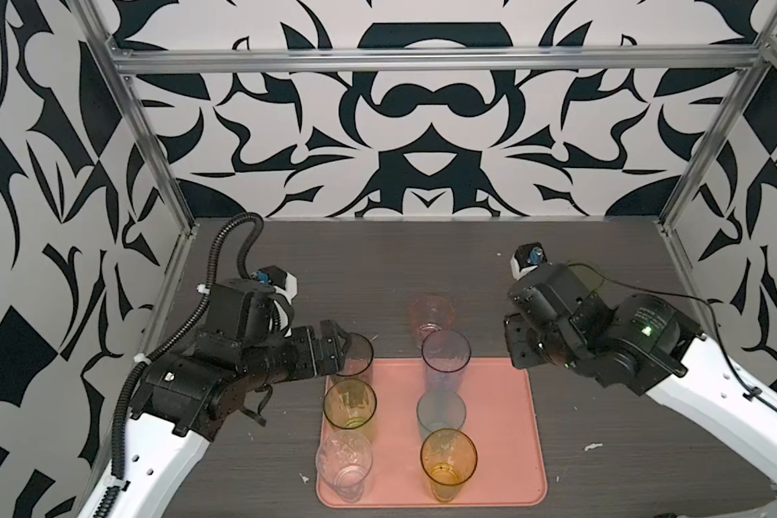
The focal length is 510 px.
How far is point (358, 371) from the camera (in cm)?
82.6
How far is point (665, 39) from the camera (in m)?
0.960
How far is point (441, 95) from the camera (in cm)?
103.7
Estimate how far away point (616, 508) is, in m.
0.822
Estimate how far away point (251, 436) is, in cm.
90.3
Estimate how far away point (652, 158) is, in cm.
116.6
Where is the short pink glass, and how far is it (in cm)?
(430, 318), 103.7 cm
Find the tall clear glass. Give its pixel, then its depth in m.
(345, 465), 0.850 m
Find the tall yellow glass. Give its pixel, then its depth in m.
(445, 464), 0.854 m
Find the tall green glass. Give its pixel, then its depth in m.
(349, 404), 0.872 m
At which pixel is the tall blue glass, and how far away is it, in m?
(444, 374), 0.862 m
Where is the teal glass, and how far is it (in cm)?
(436, 408), 85.0 cm
